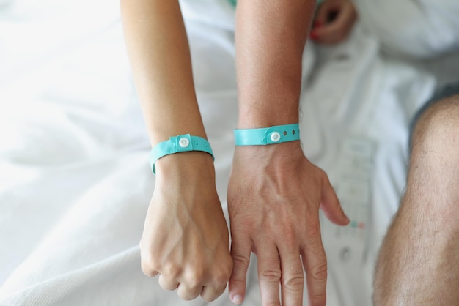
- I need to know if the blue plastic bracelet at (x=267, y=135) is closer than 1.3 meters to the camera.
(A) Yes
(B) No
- A
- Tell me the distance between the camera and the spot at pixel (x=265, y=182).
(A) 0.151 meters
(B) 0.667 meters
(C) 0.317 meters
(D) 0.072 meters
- B
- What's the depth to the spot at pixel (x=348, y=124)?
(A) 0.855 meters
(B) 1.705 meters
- A
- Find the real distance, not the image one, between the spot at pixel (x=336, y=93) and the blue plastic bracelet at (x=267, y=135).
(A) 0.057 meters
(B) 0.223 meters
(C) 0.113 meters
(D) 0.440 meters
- B
